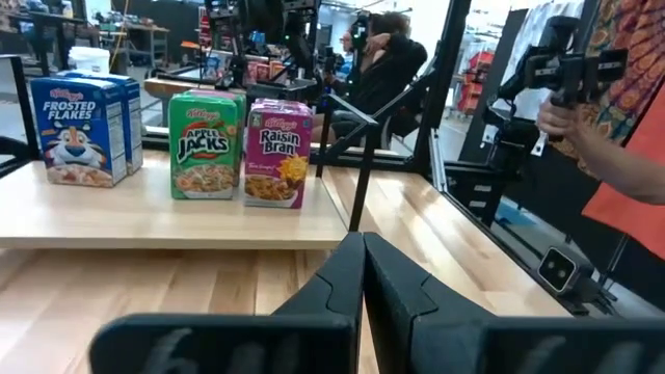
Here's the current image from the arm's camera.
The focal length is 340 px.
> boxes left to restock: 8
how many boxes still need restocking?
8 boxes
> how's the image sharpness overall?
a bit soft, slightly blurry
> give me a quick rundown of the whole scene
A wooden work surface has a raised board on it holding small Kellogg's cereal boxes, with black gripper jaws in the foreground. Behind it are black metal frames, a seated person in dark clothing and a busy workshop. On the right, someone's arm reaches in holding a black device.
> I want to know how far the surface at (183, 305) is from the camera. (in millimeters) Roughly is fine.
315
> Does the gap between the lens and the orange sleeve seen at (646, 143) exceed 2700 mm? True or false?
false
> Does the surface at (547, 170) appear deeper in the image than the surface at (41, 208)? True or false?
true
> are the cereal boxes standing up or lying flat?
standing upright
